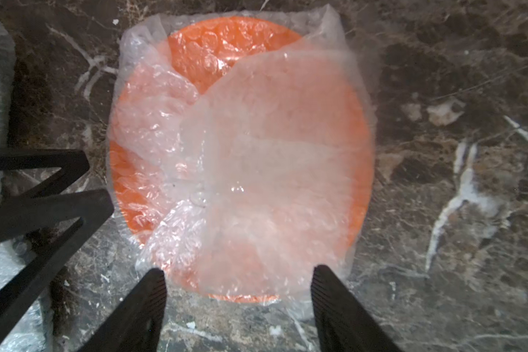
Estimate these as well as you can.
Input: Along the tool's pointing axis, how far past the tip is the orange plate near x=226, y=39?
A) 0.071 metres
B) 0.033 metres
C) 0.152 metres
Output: A) 0.071 metres
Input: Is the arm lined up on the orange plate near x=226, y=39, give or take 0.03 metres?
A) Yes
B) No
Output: B) No
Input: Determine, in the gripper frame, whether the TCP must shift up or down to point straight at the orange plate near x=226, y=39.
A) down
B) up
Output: B) up
